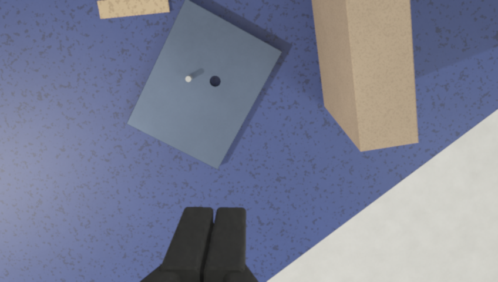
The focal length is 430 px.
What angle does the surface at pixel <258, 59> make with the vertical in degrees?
90
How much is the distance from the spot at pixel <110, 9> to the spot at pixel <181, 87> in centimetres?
10.0
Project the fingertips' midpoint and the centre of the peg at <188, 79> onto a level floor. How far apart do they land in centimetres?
5.0
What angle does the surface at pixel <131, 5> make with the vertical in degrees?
90
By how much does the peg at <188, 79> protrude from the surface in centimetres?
1.2
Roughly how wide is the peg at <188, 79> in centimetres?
0.5
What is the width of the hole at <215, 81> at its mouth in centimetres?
1.1
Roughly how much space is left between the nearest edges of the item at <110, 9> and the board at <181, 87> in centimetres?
0.9
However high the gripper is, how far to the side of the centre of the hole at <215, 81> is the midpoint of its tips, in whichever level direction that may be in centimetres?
2.5
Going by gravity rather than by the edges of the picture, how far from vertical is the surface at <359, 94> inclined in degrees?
89
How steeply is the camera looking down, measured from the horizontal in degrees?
74
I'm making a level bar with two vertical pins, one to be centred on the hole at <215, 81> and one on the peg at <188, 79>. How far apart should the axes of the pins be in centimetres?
2.5
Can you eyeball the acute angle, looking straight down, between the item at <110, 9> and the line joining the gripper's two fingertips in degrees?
6
